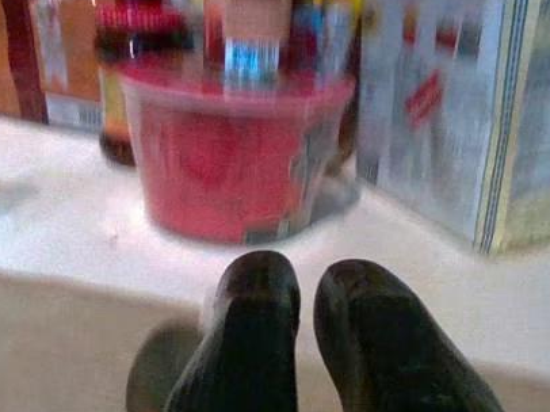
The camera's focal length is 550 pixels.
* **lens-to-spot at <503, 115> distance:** 28 cm
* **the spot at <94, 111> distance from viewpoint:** 44 cm
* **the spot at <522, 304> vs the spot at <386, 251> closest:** the spot at <522, 304>
